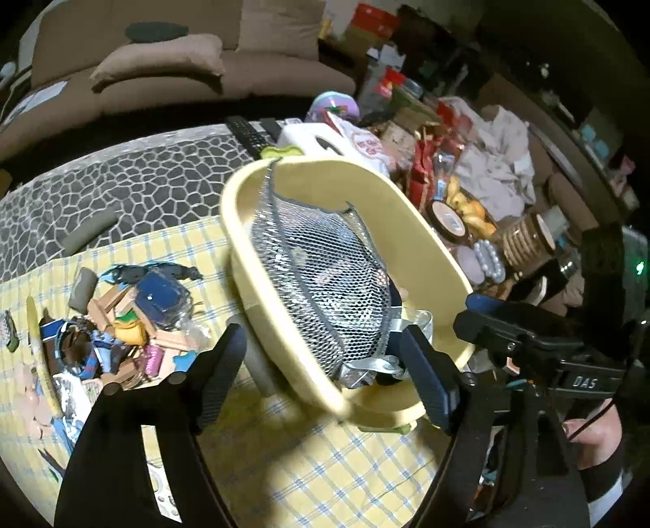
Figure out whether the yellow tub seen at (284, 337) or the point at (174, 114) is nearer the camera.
the yellow tub seen at (284, 337)
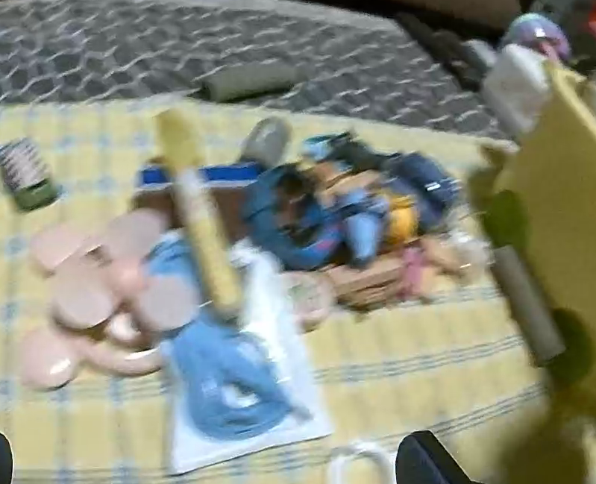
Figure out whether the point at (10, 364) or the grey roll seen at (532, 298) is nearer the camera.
the point at (10, 364)
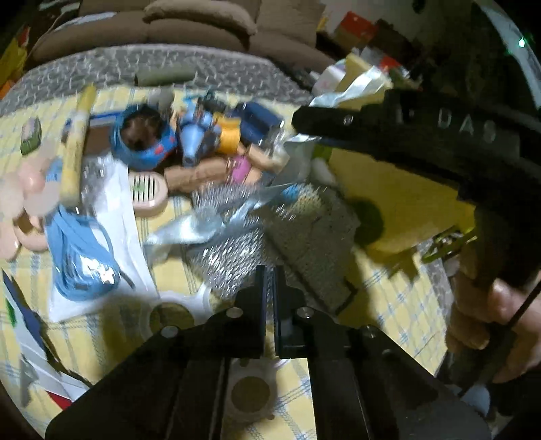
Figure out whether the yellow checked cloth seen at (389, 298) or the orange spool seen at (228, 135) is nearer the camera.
the orange spool
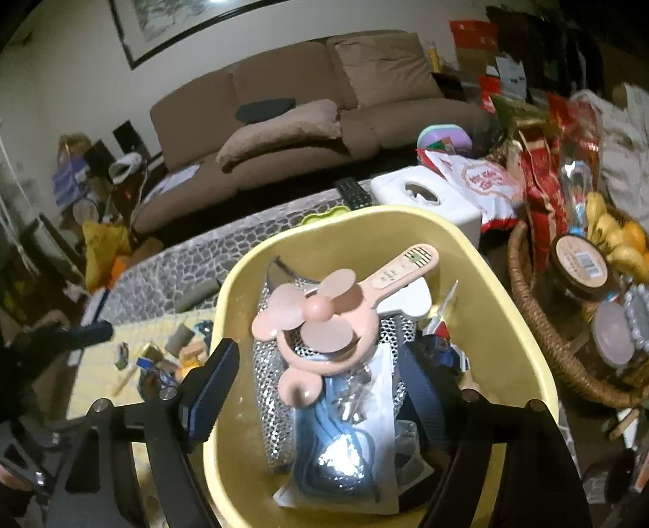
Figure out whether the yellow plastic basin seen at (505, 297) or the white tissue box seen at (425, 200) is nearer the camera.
the yellow plastic basin
